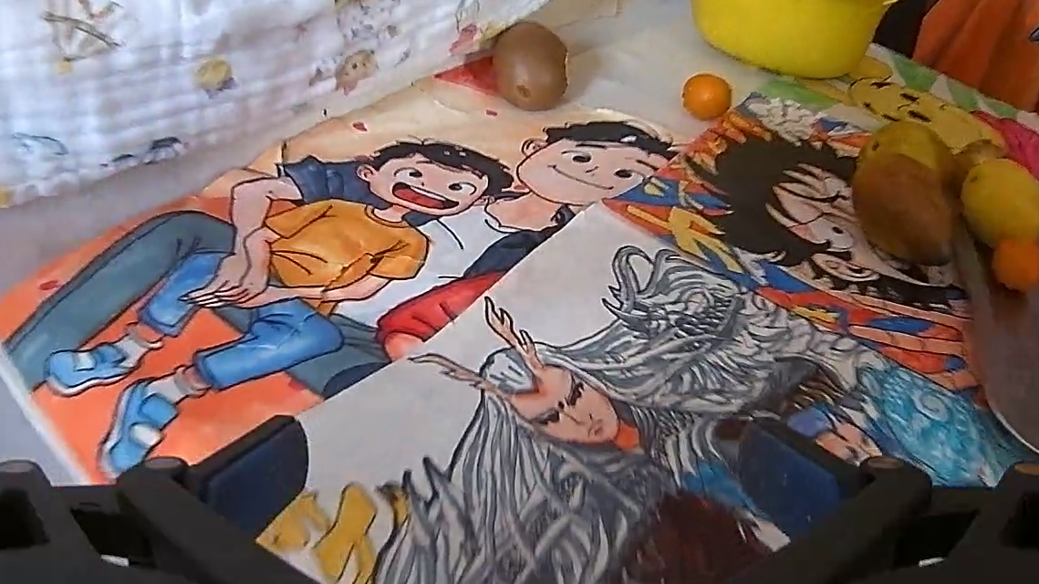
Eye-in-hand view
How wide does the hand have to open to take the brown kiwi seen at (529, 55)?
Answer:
approximately 5 cm
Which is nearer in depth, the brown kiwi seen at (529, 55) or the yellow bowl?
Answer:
the brown kiwi
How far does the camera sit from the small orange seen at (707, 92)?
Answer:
approximately 45 cm
